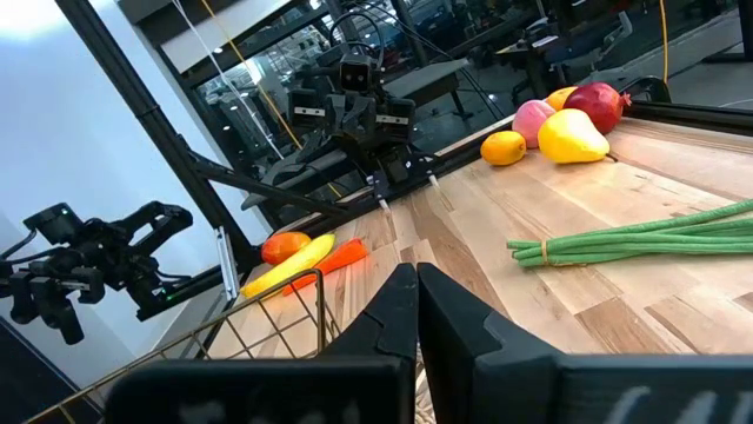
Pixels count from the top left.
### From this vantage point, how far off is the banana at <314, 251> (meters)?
Around 0.647m.

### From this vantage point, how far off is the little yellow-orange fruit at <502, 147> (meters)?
Around 0.634m.

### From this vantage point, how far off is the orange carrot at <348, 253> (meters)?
Around 0.596m.

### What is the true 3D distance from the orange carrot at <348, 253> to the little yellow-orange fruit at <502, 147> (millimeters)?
Around 307mm.

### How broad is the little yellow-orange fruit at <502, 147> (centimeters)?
Around 7.1cm.

